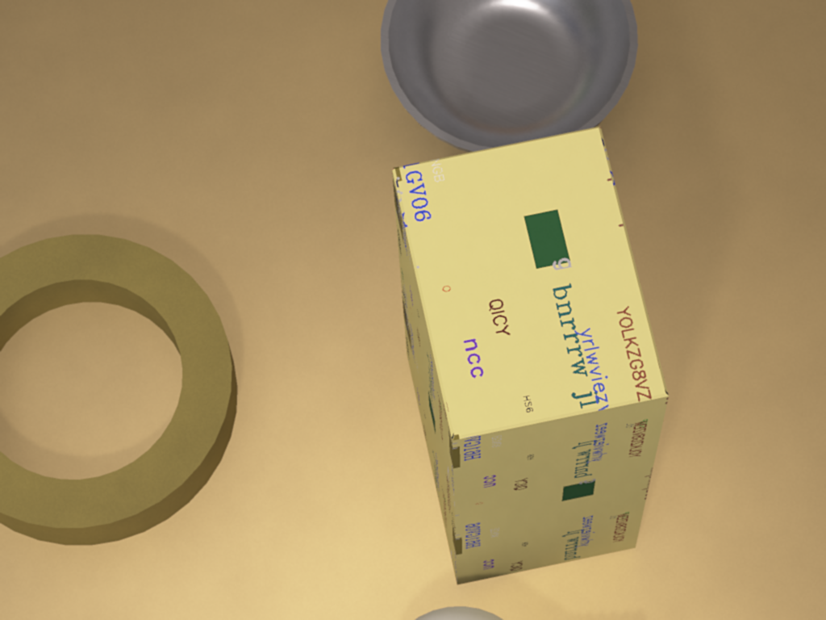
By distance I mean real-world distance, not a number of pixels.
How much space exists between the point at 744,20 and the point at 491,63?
0.100 metres

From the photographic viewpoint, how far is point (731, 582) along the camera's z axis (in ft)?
3.084

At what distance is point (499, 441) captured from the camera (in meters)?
0.787

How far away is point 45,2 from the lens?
1.025 metres

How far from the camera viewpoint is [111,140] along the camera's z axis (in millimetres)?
1004

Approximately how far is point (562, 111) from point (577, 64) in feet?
0.069

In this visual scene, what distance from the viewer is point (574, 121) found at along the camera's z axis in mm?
990

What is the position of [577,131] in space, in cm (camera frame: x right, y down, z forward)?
(5.1, -5.5, 80.7)

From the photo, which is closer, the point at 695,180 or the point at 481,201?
the point at 481,201

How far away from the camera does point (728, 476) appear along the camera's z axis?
37.54 inches

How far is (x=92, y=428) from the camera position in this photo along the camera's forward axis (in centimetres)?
96.5

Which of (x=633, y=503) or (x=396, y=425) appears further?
(x=396, y=425)

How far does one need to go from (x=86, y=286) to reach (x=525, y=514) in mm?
200

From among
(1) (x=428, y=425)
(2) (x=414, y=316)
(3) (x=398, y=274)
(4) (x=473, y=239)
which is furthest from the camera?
(3) (x=398, y=274)

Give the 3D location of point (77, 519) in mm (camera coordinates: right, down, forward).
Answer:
(-119, 74, 929)

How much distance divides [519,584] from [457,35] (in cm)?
21.6

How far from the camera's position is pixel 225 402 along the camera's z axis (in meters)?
0.942
